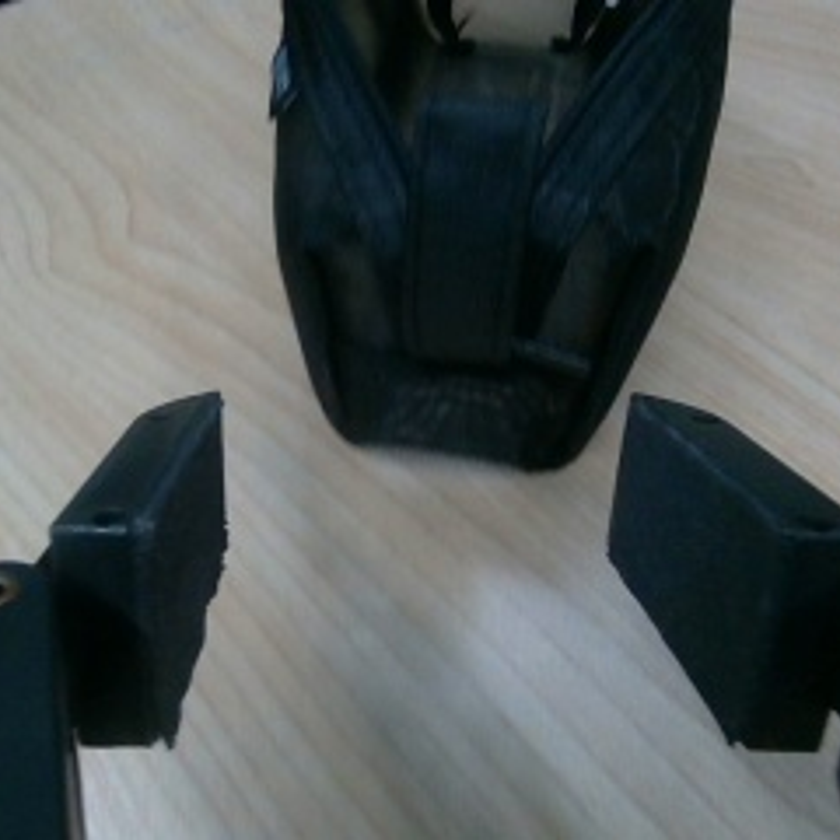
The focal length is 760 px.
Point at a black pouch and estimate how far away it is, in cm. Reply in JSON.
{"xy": [491, 166], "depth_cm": 11.5}
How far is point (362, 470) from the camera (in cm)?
17.2
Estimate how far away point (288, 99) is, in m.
0.134
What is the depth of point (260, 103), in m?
0.276
